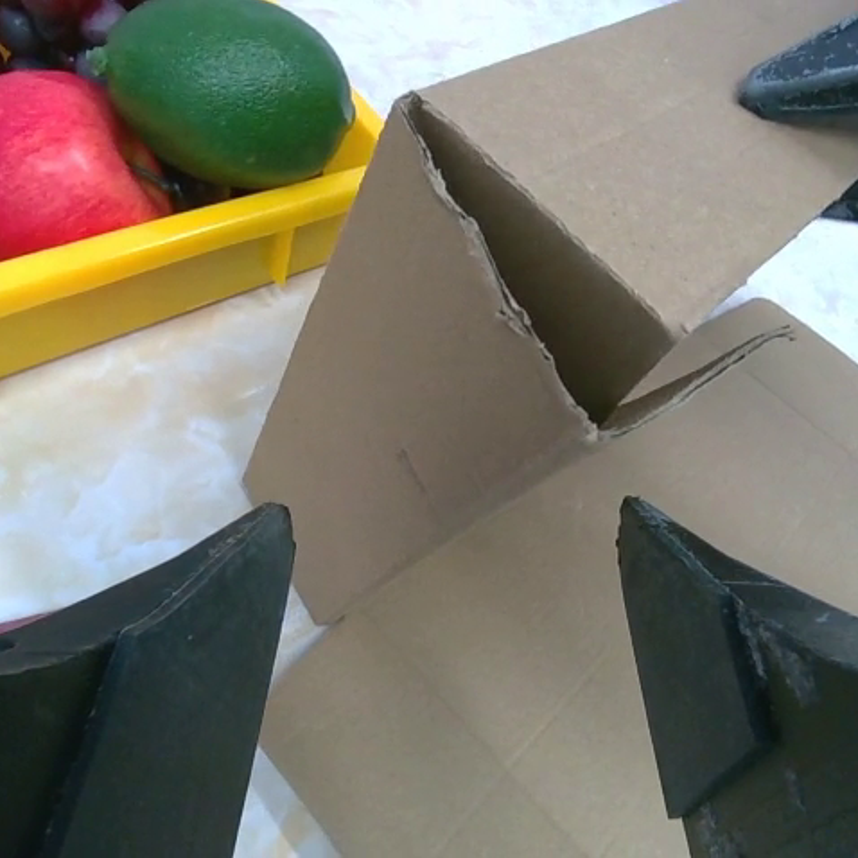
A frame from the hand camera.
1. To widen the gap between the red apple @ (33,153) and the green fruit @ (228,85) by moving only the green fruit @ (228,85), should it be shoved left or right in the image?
right
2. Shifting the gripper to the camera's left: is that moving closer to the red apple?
yes
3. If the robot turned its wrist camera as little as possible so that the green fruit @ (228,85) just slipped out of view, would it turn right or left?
right
